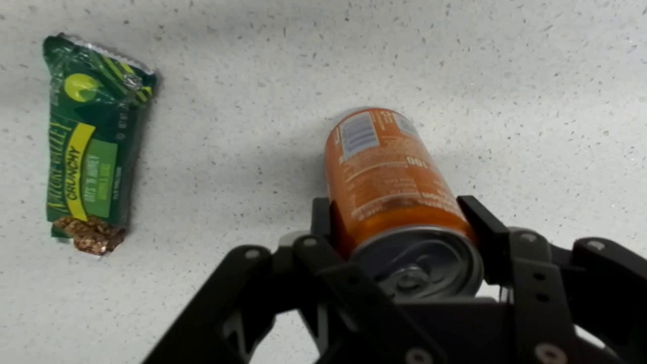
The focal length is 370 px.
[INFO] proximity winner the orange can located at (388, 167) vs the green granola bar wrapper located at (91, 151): the orange can
